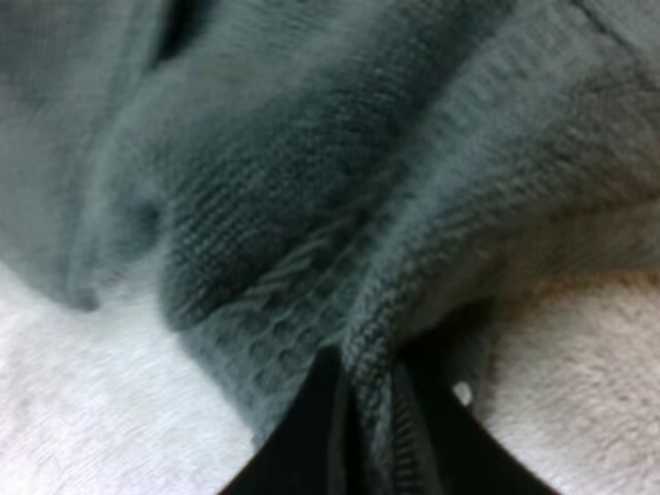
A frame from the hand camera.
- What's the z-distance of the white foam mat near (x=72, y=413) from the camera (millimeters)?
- Around 207 millimeters.
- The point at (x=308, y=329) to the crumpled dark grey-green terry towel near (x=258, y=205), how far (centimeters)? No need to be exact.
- That's roughly 3 centimeters.
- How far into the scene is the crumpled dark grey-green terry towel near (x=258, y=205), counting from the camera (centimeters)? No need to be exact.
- That's 14 centimeters.
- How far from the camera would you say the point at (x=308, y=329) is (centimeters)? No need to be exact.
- About 13 centimeters.
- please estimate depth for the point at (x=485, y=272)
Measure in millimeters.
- It's about 117 millimeters away.
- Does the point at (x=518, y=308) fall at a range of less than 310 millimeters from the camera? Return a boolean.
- True
